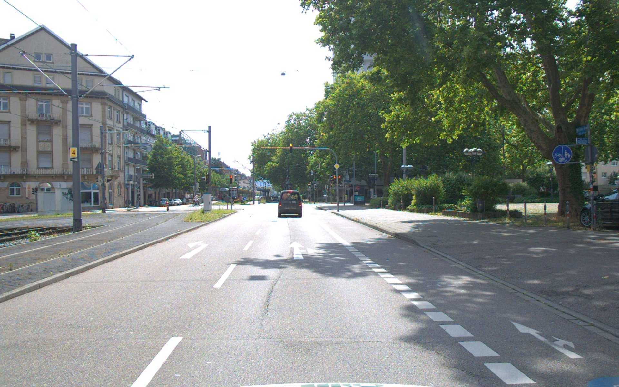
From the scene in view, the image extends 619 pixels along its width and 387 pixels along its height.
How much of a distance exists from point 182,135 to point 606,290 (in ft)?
146

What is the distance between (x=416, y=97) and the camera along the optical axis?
24.1 m

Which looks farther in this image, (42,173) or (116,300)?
(42,173)

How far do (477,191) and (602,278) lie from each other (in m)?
18.2

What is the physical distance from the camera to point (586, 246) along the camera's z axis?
42.3 feet

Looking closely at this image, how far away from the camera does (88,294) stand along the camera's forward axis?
787 centimetres

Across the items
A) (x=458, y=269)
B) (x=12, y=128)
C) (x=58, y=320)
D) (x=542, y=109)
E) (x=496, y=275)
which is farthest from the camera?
(x=12, y=128)

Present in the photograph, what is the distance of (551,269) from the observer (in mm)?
9900

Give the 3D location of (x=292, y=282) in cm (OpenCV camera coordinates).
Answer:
(-38, 155, 916)

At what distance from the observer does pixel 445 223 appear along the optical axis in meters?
23.9

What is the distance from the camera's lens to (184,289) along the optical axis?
27.1 feet

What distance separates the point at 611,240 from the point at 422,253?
5302 millimetres

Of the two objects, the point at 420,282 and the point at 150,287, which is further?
the point at 420,282

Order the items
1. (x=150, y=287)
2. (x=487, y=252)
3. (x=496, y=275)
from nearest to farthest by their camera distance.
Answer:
(x=150, y=287) → (x=496, y=275) → (x=487, y=252)

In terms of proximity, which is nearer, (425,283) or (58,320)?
(58,320)

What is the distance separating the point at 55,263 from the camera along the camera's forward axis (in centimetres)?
1110

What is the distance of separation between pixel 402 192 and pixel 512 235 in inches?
1017

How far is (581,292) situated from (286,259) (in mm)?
6549

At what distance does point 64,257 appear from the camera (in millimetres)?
12421

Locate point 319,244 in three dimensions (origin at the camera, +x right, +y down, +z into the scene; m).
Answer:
(0.16, 1.62, 16.27)

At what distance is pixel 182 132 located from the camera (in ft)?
156

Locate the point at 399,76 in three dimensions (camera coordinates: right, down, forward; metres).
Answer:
(3.90, -5.01, 24.01)

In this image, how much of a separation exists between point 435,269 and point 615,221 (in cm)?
998
